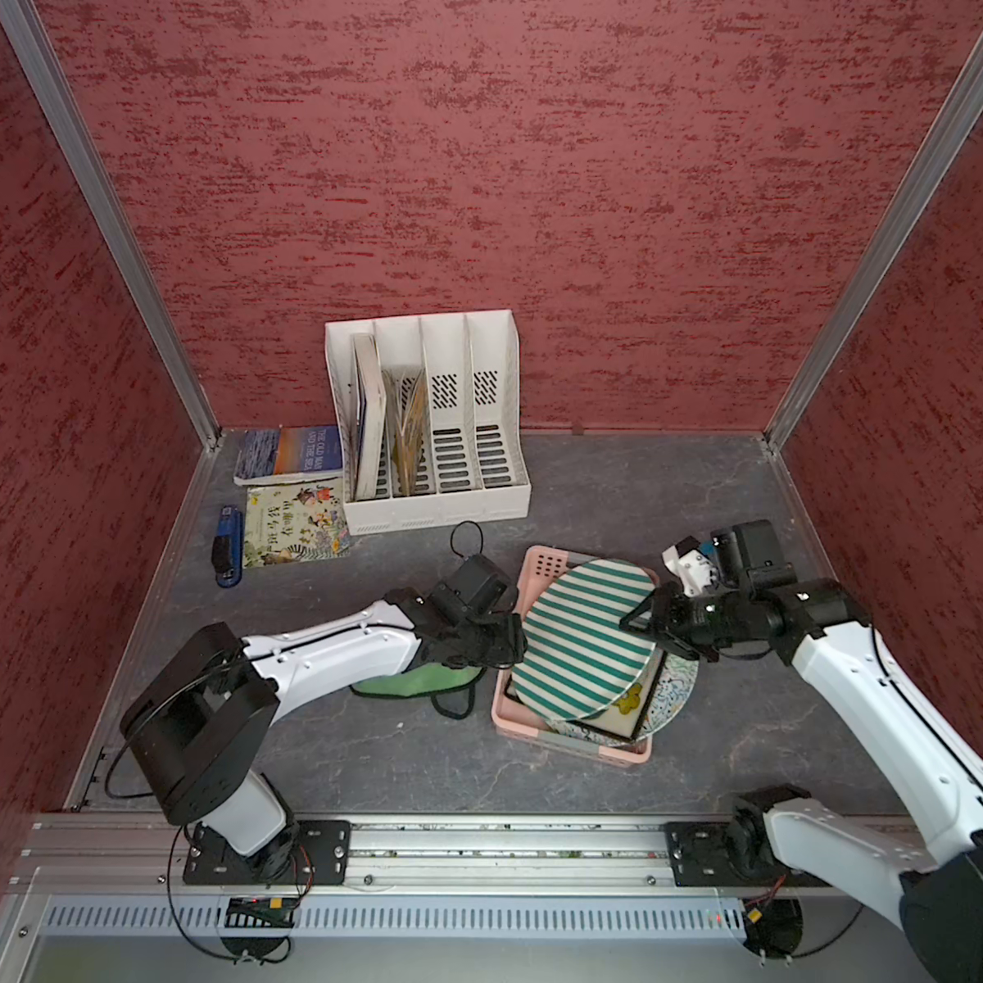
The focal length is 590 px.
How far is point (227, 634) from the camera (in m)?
0.485
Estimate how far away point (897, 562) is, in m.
0.926
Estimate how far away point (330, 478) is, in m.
1.131
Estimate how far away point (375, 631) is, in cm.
57.2
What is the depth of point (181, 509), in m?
1.169
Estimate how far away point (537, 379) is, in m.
1.173
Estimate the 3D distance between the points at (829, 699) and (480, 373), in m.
0.804
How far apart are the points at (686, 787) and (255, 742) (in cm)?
62.3
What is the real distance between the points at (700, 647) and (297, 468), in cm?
78.7
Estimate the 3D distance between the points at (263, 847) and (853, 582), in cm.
99.2
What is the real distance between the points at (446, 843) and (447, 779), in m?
0.075
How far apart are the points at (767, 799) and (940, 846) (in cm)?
26.3
